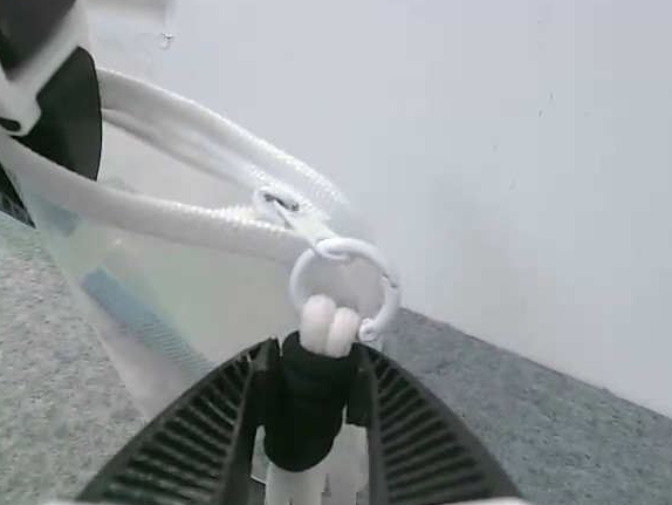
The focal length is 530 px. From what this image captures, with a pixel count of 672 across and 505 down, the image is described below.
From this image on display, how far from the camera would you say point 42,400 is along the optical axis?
29.8cm

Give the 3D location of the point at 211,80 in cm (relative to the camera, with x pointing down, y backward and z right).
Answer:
(-15.3, -47.1, -11.1)

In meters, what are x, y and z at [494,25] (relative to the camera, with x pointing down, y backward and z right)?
(-0.140, -0.325, 0.098)

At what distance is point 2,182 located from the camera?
0.168 metres

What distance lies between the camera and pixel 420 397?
104 millimetres

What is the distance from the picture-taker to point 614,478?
0.278m

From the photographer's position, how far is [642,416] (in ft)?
1.058

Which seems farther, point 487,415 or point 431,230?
point 431,230

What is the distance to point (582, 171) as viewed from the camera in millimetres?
323

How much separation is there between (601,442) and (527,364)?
0.069 meters

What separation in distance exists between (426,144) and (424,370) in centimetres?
15.7

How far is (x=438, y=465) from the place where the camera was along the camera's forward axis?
0.085m

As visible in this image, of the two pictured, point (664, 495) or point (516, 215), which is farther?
point (516, 215)

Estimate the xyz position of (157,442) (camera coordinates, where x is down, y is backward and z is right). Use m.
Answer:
(0.032, -0.089, -0.030)

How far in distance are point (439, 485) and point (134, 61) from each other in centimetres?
53.6

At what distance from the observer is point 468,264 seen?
386 mm

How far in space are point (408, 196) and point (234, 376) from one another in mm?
302

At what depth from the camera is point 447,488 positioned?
0.080 m

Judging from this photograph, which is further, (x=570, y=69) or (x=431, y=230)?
(x=431, y=230)

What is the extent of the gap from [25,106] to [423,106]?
28.3 cm

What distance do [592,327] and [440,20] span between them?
0.226 metres
